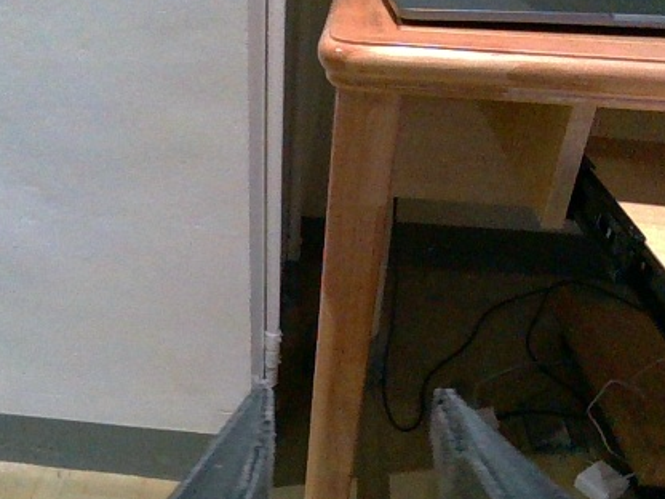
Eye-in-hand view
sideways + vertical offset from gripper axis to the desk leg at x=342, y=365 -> Right: 3 centimetres, then down: 22 centimetres.
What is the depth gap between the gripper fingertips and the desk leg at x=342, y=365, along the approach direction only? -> Approx. 30 centimetres.
